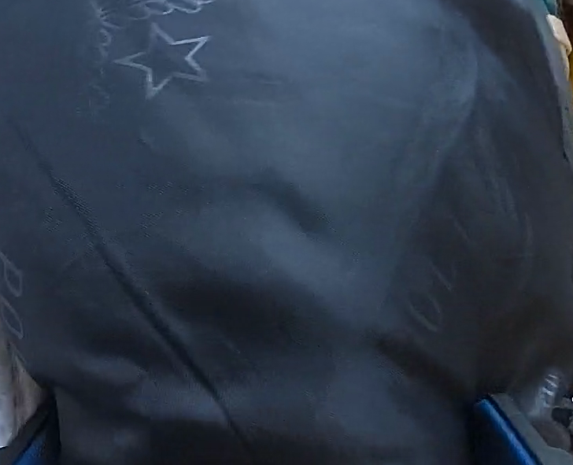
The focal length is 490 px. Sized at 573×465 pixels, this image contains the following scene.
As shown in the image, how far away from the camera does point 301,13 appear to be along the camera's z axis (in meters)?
0.090

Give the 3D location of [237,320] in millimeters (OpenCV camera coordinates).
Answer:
(-9, 15, 83)

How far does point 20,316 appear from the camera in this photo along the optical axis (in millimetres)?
90

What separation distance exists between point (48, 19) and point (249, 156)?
5.5cm

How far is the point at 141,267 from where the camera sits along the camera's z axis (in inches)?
3.21

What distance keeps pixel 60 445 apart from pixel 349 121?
94 mm

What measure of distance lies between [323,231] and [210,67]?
37mm

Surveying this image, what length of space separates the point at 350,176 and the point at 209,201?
0.027 metres

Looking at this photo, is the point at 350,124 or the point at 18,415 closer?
the point at 350,124

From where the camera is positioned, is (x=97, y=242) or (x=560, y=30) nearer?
(x=97, y=242)

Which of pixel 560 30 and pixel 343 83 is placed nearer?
pixel 343 83

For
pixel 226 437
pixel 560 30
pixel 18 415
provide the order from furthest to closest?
pixel 560 30 → pixel 18 415 → pixel 226 437

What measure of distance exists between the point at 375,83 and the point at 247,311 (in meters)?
0.052

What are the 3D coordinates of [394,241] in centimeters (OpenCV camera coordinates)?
(2.2, 0.2, 9.5)

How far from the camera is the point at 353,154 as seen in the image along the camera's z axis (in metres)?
0.091

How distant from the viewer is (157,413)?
8.1 cm

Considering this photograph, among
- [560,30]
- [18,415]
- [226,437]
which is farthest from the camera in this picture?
[560,30]

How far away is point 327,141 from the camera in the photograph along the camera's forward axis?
89 millimetres

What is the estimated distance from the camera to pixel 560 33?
542 millimetres

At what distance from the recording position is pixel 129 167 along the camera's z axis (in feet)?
0.275

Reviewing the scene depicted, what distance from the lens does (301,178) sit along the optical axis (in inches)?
3.38

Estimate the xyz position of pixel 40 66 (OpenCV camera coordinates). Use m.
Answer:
(-0.051, -0.035, 0.088)
